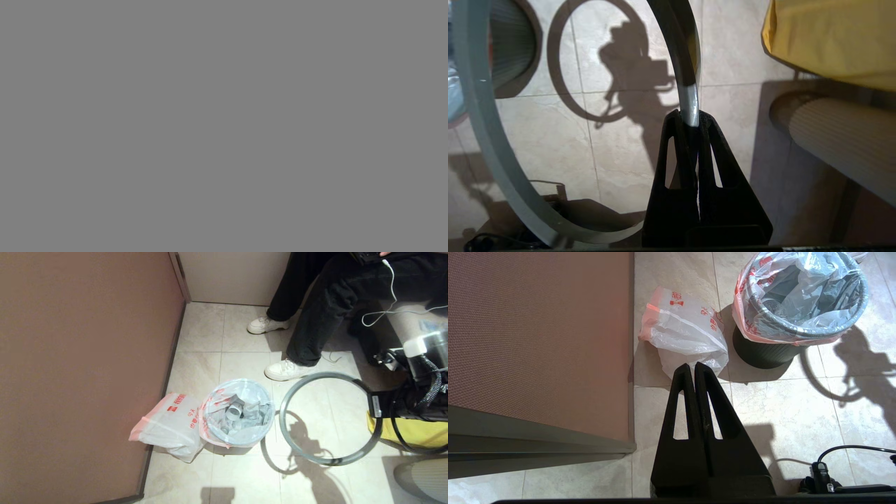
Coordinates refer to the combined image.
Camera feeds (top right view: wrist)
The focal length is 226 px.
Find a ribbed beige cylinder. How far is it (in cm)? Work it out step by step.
Pixel: (839, 140)
Edges: (838, 170), (876, 109)
Apparent size = √((876 - 838)² + (170 - 109)²) = 72 px
True size ≈ 14.3 cm
Distance = focal length · true size / apparent size = 226 · 14.3 / 72 = 44.9 cm
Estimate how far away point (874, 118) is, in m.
0.426
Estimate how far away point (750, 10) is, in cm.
56.0
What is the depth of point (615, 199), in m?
0.689
